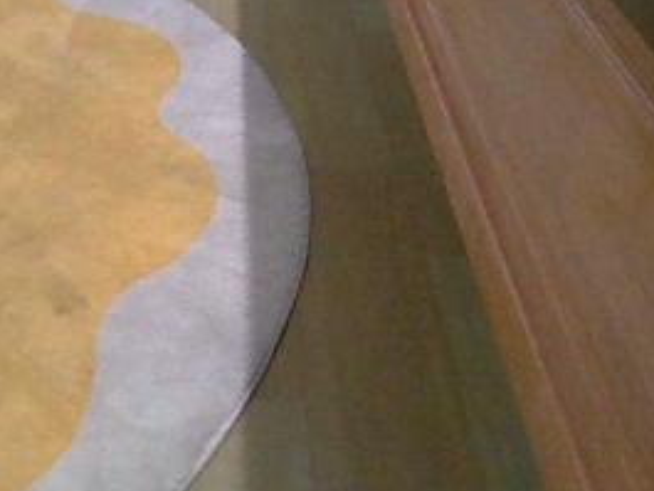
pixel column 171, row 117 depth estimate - 106.2cm
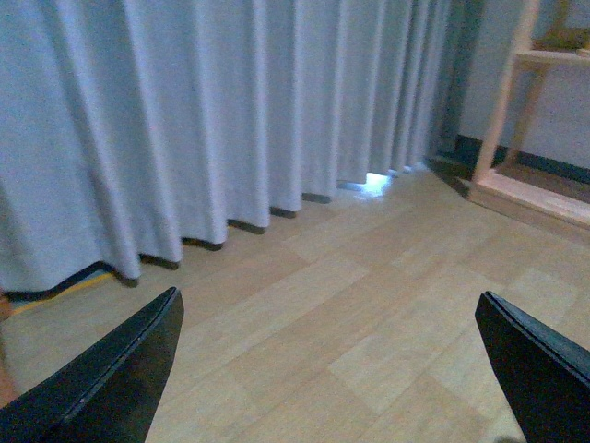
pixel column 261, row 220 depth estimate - 104.3cm
